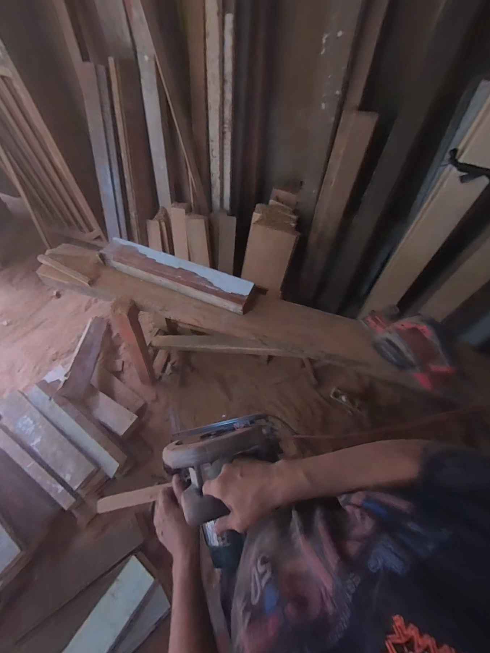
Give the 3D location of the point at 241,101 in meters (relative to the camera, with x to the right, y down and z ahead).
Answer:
(-0.015, -0.874, 1.022)

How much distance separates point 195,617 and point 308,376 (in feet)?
3.649

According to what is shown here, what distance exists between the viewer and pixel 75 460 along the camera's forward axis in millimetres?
1087

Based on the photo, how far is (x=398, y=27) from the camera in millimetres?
768

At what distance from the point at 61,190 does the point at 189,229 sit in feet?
3.097

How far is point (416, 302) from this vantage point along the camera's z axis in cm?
117.7

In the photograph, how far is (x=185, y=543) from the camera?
1.516 ft

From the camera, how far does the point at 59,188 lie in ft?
5.136

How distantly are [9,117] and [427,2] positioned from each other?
1693 mm

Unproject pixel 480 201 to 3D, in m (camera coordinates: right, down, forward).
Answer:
(0.927, -0.494, 1.038)

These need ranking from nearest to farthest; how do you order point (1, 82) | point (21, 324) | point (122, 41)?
1. point (122, 41)
2. point (1, 82)
3. point (21, 324)

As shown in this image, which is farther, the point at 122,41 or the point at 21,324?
the point at 21,324

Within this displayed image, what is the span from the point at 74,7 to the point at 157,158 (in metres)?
0.501

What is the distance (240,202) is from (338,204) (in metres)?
0.487

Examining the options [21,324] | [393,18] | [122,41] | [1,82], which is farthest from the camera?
[21,324]

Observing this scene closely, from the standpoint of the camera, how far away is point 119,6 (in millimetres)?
902

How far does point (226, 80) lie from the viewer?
92.9 centimetres

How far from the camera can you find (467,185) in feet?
2.734

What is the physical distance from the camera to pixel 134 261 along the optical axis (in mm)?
886

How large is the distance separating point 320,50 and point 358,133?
27.3 centimetres

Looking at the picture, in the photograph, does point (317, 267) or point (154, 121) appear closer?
point (154, 121)

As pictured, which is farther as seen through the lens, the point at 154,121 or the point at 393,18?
the point at 154,121

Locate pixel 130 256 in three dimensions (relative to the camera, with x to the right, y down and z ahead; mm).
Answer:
(-389, -237, 896)
